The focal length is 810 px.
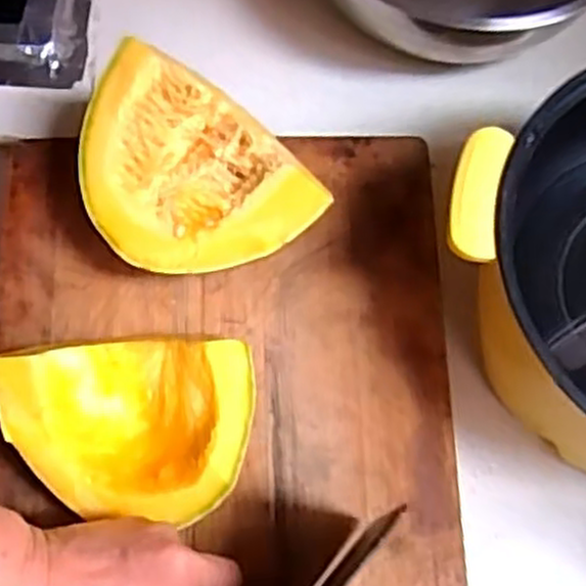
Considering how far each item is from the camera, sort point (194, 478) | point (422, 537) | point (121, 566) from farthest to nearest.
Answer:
1. point (422, 537)
2. point (194, 478)
3. point (121, 566)

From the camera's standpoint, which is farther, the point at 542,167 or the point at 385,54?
the point at 385,54

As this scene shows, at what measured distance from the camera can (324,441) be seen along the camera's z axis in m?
0.477

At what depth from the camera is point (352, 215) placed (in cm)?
51.8

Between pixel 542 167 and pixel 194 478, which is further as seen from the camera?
pixel 542 167

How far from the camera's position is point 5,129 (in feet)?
1.801

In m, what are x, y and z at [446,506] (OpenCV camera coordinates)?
(0.087, 0.122, 0.469)

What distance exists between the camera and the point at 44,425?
415 mm

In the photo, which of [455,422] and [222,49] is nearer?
[455,422]

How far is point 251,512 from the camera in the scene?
457 millimetres

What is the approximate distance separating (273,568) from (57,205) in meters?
0.259

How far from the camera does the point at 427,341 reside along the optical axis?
49.2 cm

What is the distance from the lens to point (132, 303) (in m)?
0.495

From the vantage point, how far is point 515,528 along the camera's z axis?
493 millimetres

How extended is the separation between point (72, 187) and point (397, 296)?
8.58 inches

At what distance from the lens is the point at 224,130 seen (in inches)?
18.48

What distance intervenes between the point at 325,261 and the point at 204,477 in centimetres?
16.1

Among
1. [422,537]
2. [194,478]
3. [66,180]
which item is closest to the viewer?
[194,478]

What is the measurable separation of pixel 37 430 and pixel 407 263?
0.782 feet

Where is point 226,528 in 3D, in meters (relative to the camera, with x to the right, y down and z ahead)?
(-0.037, 0.131, 0.451)

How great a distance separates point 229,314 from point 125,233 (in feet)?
0.275

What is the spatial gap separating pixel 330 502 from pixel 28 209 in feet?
0.859

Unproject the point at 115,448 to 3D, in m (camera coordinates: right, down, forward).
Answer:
(-0.098, 0.085, 0.440)
